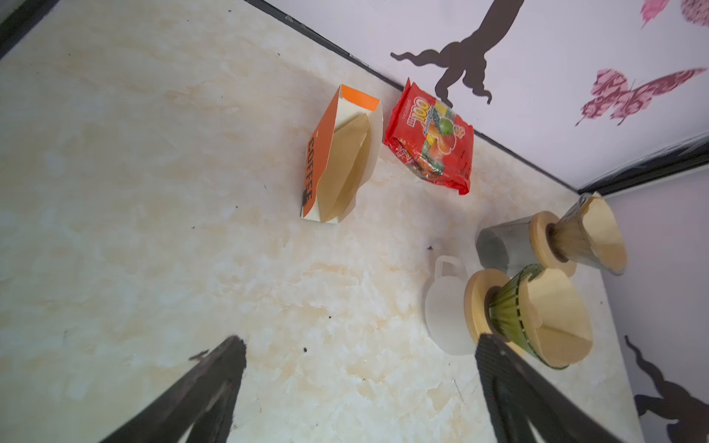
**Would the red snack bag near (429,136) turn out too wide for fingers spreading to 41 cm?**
no

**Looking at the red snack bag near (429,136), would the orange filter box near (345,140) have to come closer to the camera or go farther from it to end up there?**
farther

